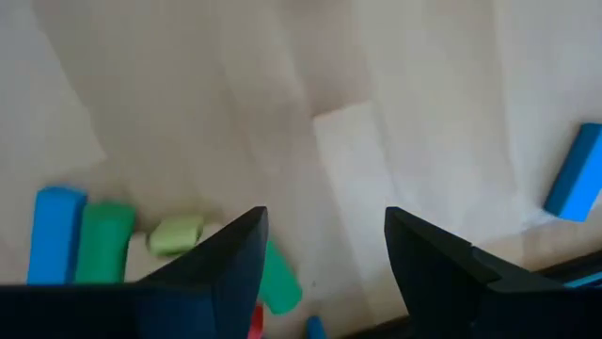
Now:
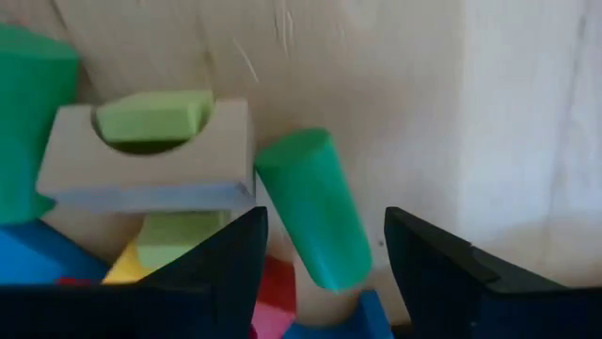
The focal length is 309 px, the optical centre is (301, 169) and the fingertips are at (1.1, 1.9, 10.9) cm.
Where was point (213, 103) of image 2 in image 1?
[204, 225]
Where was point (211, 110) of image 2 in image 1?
[202, 229]
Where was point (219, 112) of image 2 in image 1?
[207, 231]
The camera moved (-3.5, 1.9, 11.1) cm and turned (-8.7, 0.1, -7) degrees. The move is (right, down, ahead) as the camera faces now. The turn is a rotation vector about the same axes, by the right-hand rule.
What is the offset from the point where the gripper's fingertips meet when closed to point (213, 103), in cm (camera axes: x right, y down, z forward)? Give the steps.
Match in image 1: (204, 225)
Lens distortion: small
Corrected for the turn = (204, 225) rotated by (8.7, -0.1, 7) degrees = (201, 166)
Shift in y = 166 - 103 = 63 px
Pixels from centre = 166 - 169 = -3 px
Depth = (focal length * move down - pixels from centre * move ahead) / shift = (309 * 1.9 - (-3) * 11.1) / 63 = (587.1 - (-33.3)) / 63 = 620.4 / 63 = 9.8 cm
Right of the camera = (x - centre x) * depth / focal length = (213 - 301) * 9.8 / 309 = -2.8 cm
Down from the camera = (y - centre y) * depth / focal length = (103 - 169) * 9.8 / 309 = -2.1 cm
Offset = (right, down, depth) - fingertips = (-2.8, -2.1, 9.8) - (1.1, 1.9, 10.9) = (-3.9, -4.0, -1.1) cm
Between the fingers? no
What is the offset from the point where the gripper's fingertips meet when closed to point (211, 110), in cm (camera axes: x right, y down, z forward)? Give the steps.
Match in image 1: (202, 229)
Lens distortion: small
Corrected for the turn = (202, 229) rotated by (8.7, -0.1, 7) degrees = (199, 169)
Shift in y = 169 - 110 = 59 px
Pixels from centre = 169 - 169 = 0 px
Depth = (focal length * move down - pixels from centre * move ahead) / shift = (309 * 1.9 - 0 * 11.1) / 59 = (587.1 - 0) / 59 = 587.1 / 59 = 10.0 cm
Right of the camera = (x - centre x) * depth / focal length = (211 - 301) * 10.0 / 309 = -2.9 cm
Down from the camera = (y - centre y) * depth / focal length = (110 - 169) * 10.0 / 309 = -1.9 cm
Offset = (right, down, depth) - fingertips = (-2.9, -1.9, 10.0) - (1.1, 1.9, 10.9) = (-4.0, -3.8, -0.9) cm
Between the fingers? no
